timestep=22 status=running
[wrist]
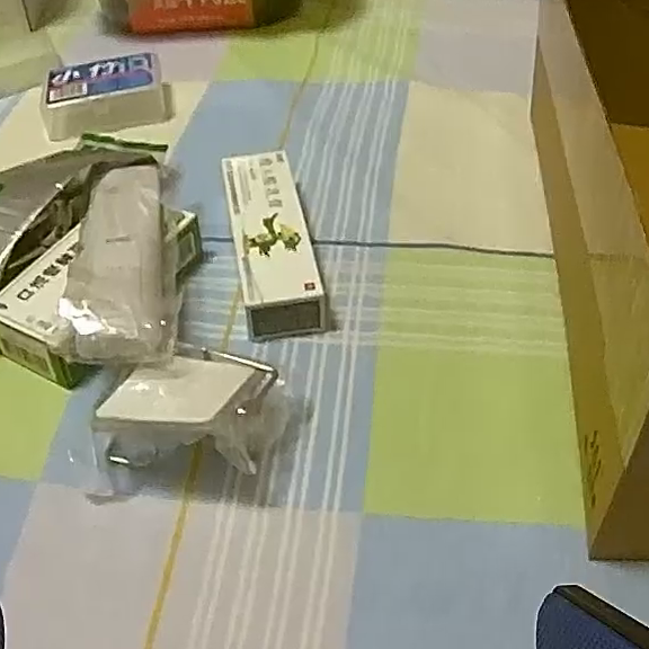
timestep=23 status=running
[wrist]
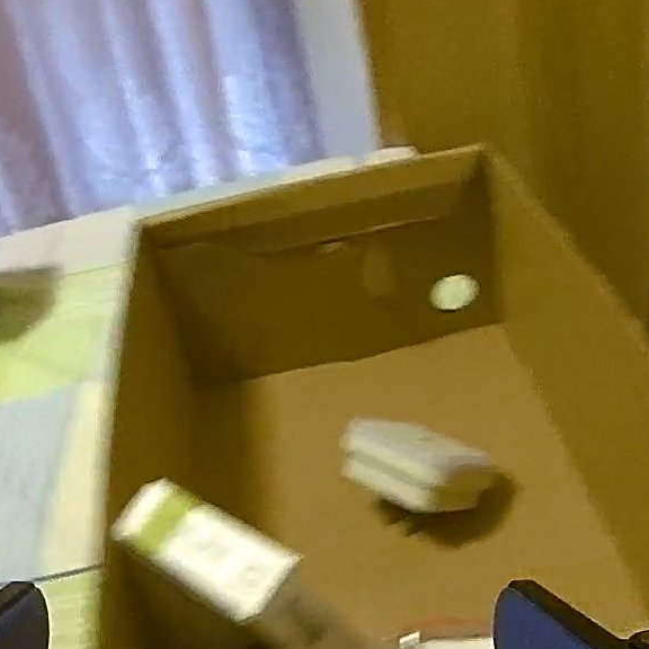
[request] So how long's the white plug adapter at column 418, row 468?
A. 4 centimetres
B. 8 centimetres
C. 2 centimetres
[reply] B
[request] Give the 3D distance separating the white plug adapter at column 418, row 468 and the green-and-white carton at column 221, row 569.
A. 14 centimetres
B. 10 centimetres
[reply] A
